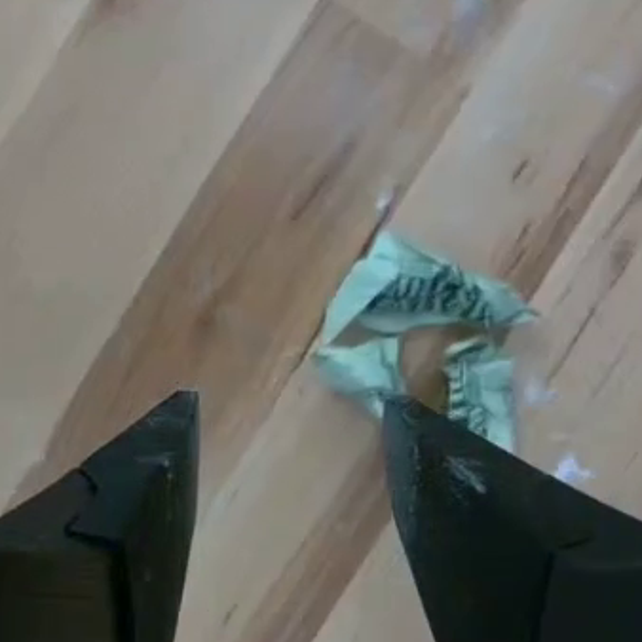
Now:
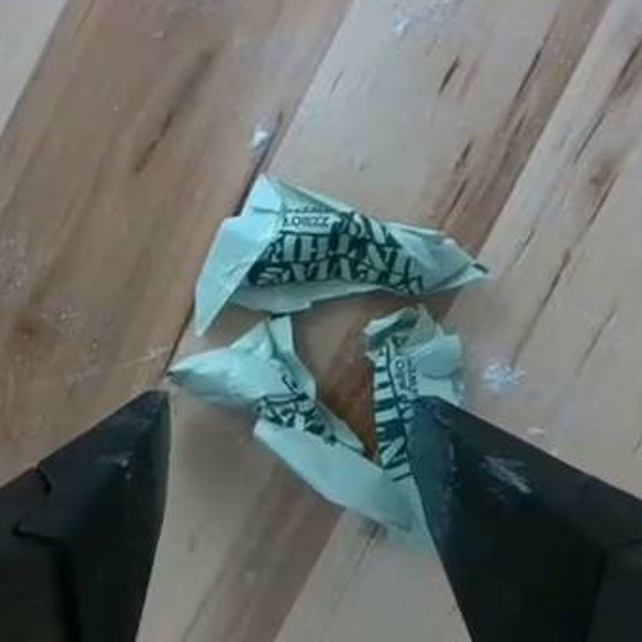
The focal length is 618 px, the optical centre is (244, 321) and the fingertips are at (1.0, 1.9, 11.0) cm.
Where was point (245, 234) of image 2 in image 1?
[371, 273]
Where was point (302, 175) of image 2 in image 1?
[413, 234]
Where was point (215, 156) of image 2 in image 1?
[351, 214]
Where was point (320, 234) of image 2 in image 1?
[425, 279]
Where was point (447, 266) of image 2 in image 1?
[509, 310]
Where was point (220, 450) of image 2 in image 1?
[332, 425]
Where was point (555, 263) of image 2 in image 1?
[584, 314]
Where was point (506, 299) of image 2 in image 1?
[546, 337]
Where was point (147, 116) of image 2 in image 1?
[304, 182]
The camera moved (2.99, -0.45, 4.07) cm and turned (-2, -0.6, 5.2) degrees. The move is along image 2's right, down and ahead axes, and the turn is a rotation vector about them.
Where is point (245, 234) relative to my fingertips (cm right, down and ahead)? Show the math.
Same point in image 1: (371, 273)
Lens distortion: small
With the camera's turn undone = (371, 273) rotated by (2, 0.6, -5.2) degrees = (372, 239)
Shift in x = 372 - 245 = 127 px
Pixels from centre = 372 - 244 = 128 px
Depth = (focal length × move right - pixels from centre × move ahead) / shift = (618 × 2.99 - 128 × 4.07) / 127 = (1847.82 - 520.96) / 127 = 1326.86 / 127 = 10.4 cm
Right of the camera = (x - centre x) × depth / focal length = (245 - 244) × 10.4 / 618 = 0.0 cm
Down from the camera = (y - centre y) × depth / focal length = (234 - 321) × 10.4 / 618 = -1.5 cm
Offset = (right, down, depth) - fingertips = (0.0, -1.5, 10.4) - (1.0, 1.9, 11.0) = (-1.0, -3.4, -0.6) cm
Between the fingers? no
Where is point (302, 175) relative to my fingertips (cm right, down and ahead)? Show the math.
Same point in image 1: (413, 234)
Lens distortion: small
With the camera's turn undone = (413, 234) rotated by (2, 0.6, -5.2) degrees = (411, 196)
Shift in x = 411 - 302 = 109 px
Pixels from centre = 411 - 244 = 167 px
Depth = (focal length × move right - pixels from centre × move ahead) / shift = (618 × 2.99 - 167 × 4.07) / 109 = (1847.82 - 679.69) / 109 = 1168.13 / 109 = 10.7 cm
Right of the camera = (x - centre x) × depth / focal length = (302 - 244) × 10.7 / 618 = 1.0 cm
Down from the camera = (y - centre y) × depth / focal length = (175 - 321) × 10.7 / 618 = -2.5 cm
Offset = (right, down, depth) - fingertips = (1.0, -2.5, 10.7) - (1.0, 1.9, 11.0) = (0.0, -4.4, -0.3) cm
Between the fingers? no
